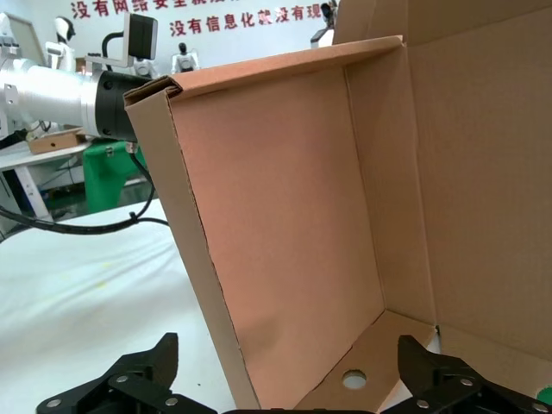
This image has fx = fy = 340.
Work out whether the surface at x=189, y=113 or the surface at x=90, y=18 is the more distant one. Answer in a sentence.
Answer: The more distant is the surface at x=90, y=18.
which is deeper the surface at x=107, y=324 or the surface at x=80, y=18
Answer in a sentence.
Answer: It's the surface at x=80, y=18.
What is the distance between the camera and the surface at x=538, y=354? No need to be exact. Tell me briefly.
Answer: Approximately 0.24 m.
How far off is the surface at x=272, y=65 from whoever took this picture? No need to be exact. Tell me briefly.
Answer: Looks like 0.16 m.
